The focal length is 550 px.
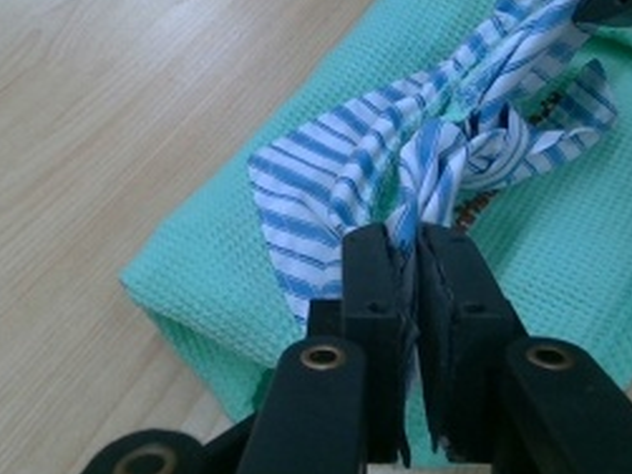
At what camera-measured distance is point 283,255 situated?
0.161 metres

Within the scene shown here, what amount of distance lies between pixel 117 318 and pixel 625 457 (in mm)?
164

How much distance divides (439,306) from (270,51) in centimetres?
17.4

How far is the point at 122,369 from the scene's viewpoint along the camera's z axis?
17.6 cm

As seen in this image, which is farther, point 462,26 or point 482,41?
point 462,26

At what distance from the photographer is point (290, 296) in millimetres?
156

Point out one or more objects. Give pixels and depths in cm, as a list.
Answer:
- folded green waffle-weave towel (618,250): 16.3 cm
- blue-and-white striped cloth (416,152): 13.0 cm

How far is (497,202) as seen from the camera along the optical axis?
177 millimetres

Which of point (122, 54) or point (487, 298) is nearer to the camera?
point (487, 298)

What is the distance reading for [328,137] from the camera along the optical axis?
17.5cm

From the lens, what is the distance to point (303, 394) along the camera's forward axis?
0.064 meters

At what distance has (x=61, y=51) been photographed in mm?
249

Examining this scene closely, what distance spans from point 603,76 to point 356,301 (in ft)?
0.494

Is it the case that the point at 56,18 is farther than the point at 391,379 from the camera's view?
Yes

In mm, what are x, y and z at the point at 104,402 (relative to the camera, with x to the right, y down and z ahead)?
(-65, 51, 172)

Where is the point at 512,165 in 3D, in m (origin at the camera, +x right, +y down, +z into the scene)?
(0.059, -0.021, 0.160)

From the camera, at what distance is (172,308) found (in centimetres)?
15.7

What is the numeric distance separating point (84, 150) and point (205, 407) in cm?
11.7
